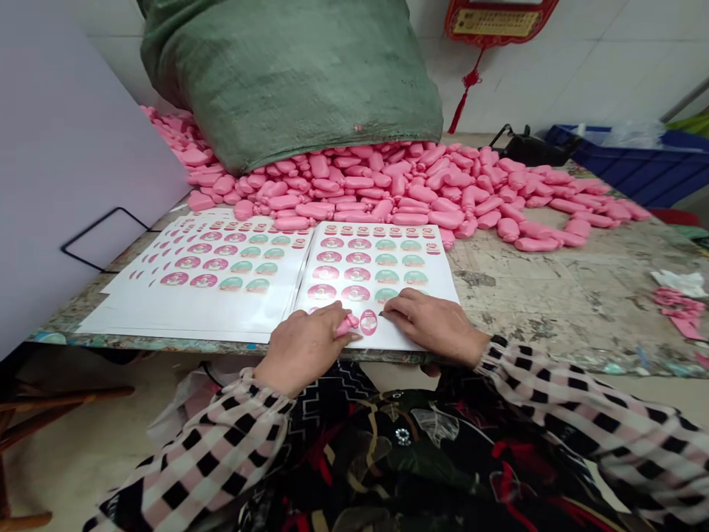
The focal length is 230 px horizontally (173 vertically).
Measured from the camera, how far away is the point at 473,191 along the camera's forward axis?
0.552 meters

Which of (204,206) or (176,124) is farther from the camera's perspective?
(176,124)

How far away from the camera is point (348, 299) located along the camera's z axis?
0.362 meters

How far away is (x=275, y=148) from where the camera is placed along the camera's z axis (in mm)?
510

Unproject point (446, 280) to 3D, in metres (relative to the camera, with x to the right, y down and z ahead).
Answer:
(0.155, 0.033, 0.395)

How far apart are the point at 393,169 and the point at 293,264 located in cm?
40.0

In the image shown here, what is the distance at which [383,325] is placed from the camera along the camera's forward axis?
33.4 cm

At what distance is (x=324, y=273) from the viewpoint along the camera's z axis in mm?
398

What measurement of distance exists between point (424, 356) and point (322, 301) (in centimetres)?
18.0

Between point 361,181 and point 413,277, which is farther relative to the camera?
point 361,181

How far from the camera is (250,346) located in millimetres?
337

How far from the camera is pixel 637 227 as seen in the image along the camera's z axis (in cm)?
53.8

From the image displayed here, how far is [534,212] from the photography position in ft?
1.908

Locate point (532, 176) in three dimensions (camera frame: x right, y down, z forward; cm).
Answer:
(46.9, -31.1, 61.1)

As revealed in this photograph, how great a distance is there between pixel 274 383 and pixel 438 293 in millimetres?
276

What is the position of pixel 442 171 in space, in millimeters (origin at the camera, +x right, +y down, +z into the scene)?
(219, -313, 577)

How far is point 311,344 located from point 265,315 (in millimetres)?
154

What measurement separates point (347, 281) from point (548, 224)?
20.29 inches

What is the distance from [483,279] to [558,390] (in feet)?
0.833

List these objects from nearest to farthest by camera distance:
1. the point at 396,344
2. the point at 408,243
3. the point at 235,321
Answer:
the point at 396,344 < the point at 235,321 < the point at 408,243

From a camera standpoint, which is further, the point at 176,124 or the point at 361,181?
the point at 176,124

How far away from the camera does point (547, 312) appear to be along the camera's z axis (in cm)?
38.3

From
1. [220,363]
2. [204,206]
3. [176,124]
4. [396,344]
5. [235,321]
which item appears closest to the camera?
[396,344]
